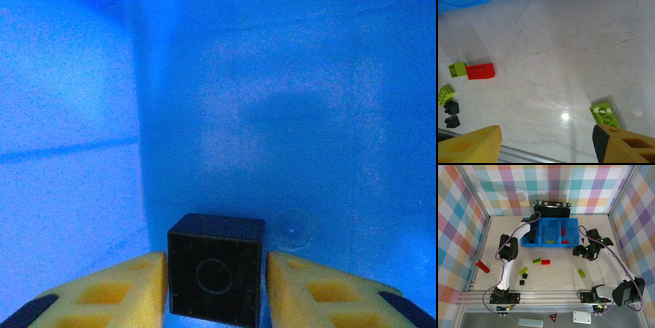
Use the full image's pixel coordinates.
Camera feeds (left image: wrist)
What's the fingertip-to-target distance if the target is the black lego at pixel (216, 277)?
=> 0.3 inches
